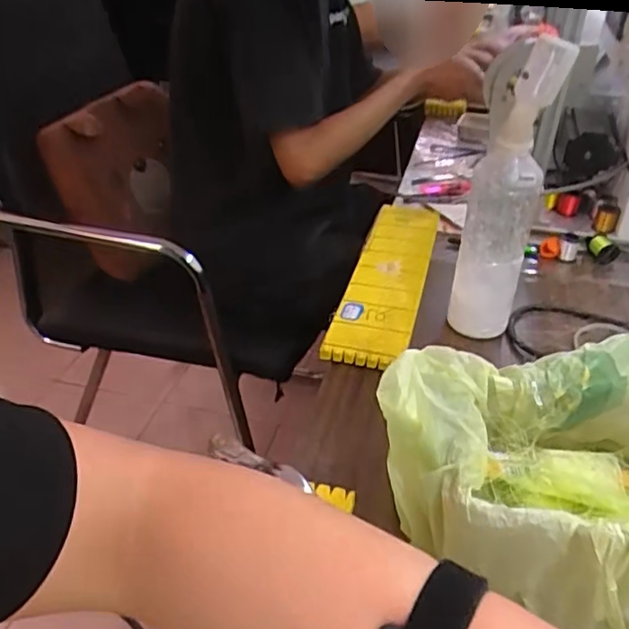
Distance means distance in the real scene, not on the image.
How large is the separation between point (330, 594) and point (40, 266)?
3.222 ft

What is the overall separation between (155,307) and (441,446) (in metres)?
0.78

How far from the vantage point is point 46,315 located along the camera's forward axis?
112.0 centimetres

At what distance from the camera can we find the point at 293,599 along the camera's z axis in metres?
0.24

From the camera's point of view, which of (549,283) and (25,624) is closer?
(549,283)

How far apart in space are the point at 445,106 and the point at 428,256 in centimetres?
65.5

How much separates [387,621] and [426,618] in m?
0.01

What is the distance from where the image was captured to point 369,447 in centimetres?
53.0

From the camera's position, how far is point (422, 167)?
3.559ft

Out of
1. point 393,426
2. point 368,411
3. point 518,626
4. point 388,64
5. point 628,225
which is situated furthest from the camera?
point 388,64

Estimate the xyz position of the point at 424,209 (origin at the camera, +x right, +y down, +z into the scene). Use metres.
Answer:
(0.162, -0.154, 0.891)

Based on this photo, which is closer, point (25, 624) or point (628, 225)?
point (628, 225)

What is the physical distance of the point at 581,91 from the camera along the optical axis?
2.932 ft

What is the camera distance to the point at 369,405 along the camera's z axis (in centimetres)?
54.8

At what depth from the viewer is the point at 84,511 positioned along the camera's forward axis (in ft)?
0.84

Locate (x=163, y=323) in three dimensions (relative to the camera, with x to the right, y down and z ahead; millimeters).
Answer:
(-267, 17, 1075)

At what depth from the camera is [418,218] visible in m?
0.86

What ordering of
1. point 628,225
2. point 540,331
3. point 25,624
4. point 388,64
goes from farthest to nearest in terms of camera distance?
point 388,64 > point 25,624 > point 628,225 > point 540,331

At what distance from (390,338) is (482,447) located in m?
0.24

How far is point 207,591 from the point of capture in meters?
0.26

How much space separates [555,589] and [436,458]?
0.309ft

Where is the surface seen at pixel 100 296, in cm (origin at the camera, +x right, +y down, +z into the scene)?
(-38.6, -3.2, 109.1)

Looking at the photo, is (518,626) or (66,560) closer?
(518,626)
